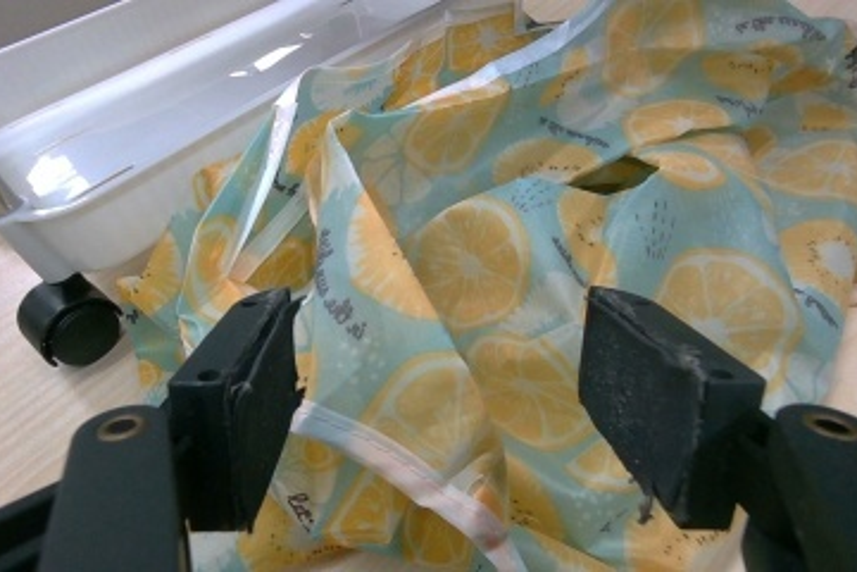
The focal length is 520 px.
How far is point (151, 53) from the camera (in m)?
0.361
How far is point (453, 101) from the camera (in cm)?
18.5
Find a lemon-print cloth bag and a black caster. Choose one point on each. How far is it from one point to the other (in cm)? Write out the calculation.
Lemon-print cloth bag: pixel (486, 239), depth ≈ 17.7 cm
Black caster: pixel (65, 320), depth ≈ 21.2 cm
Offset in the image plane ≈ 17.1 cm
Depth offset = 21.2 − 17.7 = 3.5 cm
Total distance = √(offset in the image plane² + depth offset²) = √(17.1² + 3.5²) = 17.5 cm
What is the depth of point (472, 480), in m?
0.119
